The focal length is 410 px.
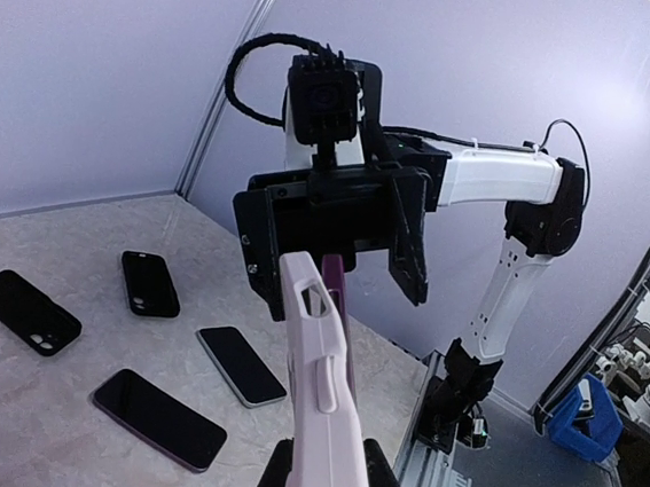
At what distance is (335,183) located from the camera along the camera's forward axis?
24.0 centimetres

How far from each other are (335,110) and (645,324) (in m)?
0.828

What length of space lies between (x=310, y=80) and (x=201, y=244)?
650 millimetres

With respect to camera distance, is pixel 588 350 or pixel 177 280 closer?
pixel 177 280

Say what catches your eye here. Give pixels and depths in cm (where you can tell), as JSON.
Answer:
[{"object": "purple phone", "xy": [342, 306]}, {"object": "pink phone case", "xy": [321, 439], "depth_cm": 6.4}]

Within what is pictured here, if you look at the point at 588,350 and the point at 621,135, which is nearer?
the point at 621,135

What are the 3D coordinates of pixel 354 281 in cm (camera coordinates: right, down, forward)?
(6.6, 8.4, 89.9)

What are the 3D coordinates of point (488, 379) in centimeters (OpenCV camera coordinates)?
(26.2, 21.6, 58.6)

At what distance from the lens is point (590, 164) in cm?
66.9

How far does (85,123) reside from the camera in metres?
0.632

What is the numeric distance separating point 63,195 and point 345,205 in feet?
2.213

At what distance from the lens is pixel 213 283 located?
2.267 feet

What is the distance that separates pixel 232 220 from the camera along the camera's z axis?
996 mm

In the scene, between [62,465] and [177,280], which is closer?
[62,465]

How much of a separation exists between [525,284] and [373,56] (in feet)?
1.830

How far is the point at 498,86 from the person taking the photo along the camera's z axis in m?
0.712

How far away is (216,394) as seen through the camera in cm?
46.8

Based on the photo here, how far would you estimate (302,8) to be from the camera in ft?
2.719
